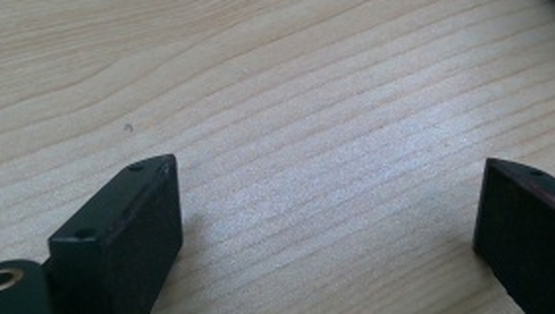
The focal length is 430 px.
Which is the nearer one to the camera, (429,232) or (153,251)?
(153,251)

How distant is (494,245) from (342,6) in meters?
0.096

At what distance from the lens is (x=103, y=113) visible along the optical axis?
0.127 metres

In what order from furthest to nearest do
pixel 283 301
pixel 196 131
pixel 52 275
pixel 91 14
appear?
1. pixel 91 14
2. pixel 196 131
3. pixel 283 301
4. pixel 52 275

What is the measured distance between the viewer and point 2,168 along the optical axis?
0.388 ft

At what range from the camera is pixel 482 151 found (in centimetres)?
12.0

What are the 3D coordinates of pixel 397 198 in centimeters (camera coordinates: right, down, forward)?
(3.2, 1.1, 11.4)

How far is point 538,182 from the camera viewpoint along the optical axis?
2.95 inches

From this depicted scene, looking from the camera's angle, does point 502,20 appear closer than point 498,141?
No

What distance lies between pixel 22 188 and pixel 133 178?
53 mm

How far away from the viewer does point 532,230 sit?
7.3 cm

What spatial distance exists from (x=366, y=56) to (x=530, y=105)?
0.051 metres

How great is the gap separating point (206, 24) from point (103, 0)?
3.8 cm

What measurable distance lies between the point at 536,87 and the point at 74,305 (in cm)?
13.5

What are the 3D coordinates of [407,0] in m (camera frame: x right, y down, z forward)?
(0.045, -0.054, 0.148)

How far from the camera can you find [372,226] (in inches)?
4.34

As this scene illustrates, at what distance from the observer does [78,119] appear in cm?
12.6

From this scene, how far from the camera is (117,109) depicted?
0.127 metres

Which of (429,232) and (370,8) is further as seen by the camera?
(370,8)

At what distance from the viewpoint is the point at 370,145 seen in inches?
4.79

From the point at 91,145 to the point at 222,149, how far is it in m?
0.037

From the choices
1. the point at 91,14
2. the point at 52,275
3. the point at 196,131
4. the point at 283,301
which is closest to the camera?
the point at 52,275

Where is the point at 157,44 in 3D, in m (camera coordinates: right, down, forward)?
(-0.039, -0.036, 0.139)
